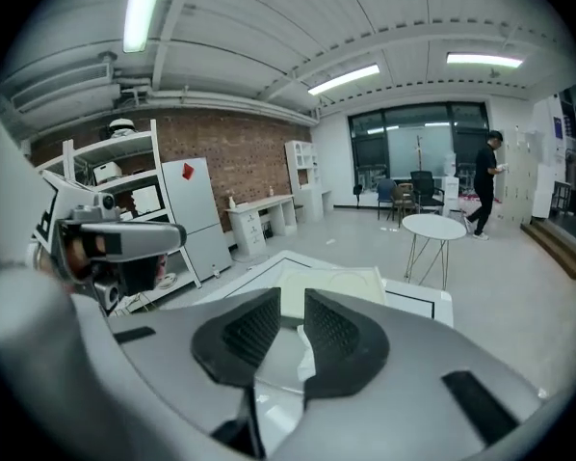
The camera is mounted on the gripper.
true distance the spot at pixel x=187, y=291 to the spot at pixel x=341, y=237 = 2.41 metres
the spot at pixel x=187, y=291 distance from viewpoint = 1.60 metres
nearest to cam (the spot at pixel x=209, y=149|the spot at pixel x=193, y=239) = the spot at pixel x=193, y=239
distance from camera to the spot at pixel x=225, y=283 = 1.71 metres
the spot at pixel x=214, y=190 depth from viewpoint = 2.27 metres
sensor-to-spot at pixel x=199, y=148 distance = 1.93 metres
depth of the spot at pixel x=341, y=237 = 2.37 metres
